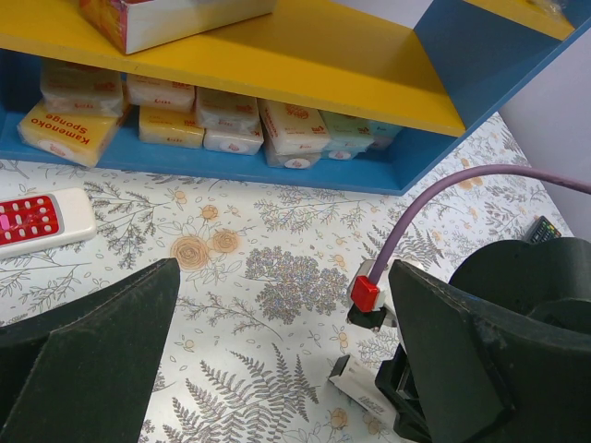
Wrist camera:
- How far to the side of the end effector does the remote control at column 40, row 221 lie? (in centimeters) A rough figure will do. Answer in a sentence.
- The TCP must translate sideways to align with the remote control at column 40, row 221, by 22 cm left.
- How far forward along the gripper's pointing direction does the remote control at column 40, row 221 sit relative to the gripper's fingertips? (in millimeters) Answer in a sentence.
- Depth-wise, along the approach, the remote control at column 40, row 221 lies in front of the fingers by 122 mm.
